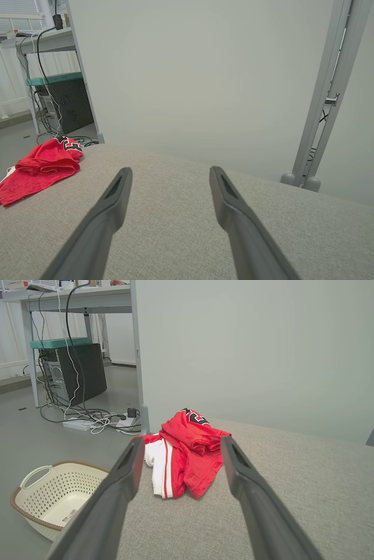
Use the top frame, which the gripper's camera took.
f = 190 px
depth of the spot at pixel x=94, y=128
Options: 197.3 centimetres | 109.8 centimetres | 354.4 centimetres
=> 197.3 centimetres
Who is nearer to the camera, the spot at pixel x=190, y=83 or the garment located at x=38, y=171?
Options: the garment located at x=38, y=171 | the spot at pixel x=190, y=83
=> the garment located at x=38, y=171
So how far away from us is the spot at pixel x=67, y=185 in this picture?
Options: 38.8 centimetres | 166.1 centimetres | 102.2 centimetres | 62.9 centimetres
=> 38.8 centimetres
